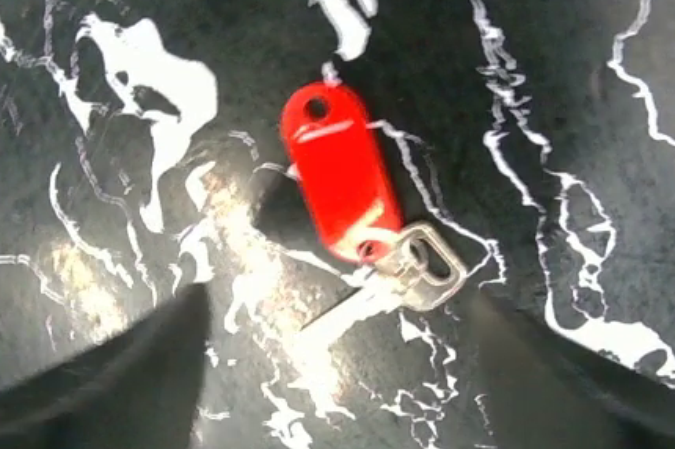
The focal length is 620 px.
1. For the red tag located at (328, 137), is its width over 4 cm? Format: JSON
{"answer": false}
2. Please tell me how long the red tag located at (328, 137) is. I need it in centimeters. Format: JSON
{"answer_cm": 5.0}
3. What depth does the camera see the red tag located at (328, 137) at, in centimeters? Format: JSON
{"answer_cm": 15.3}
